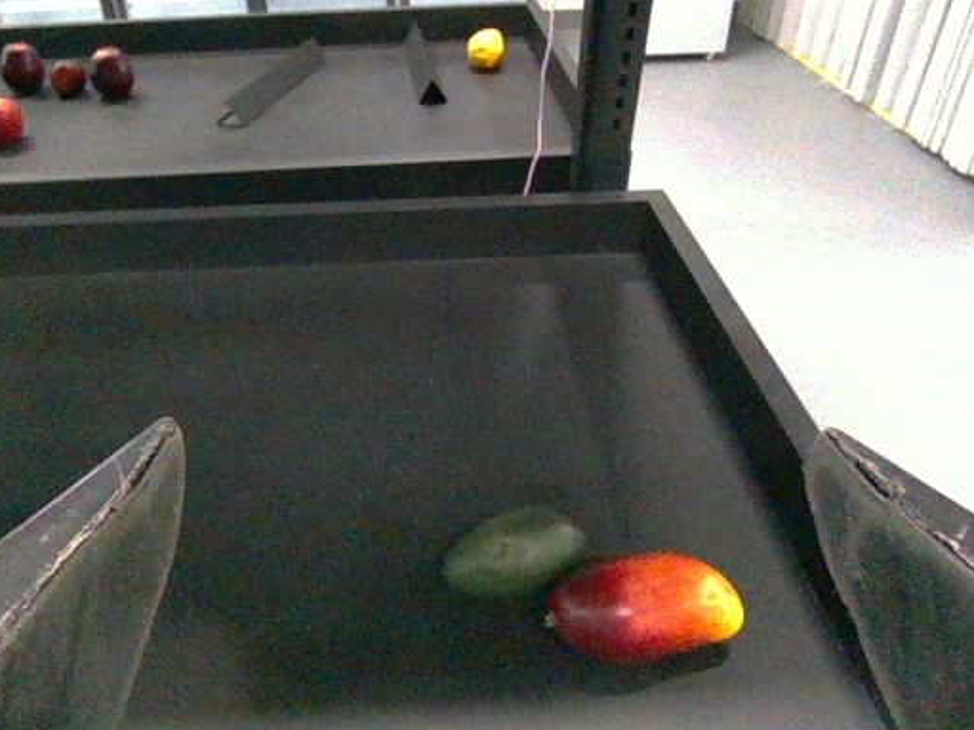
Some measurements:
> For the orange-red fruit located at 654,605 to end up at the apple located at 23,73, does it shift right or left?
Left
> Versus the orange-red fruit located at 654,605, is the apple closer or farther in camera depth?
Farther
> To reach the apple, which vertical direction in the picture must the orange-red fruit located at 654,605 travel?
Up
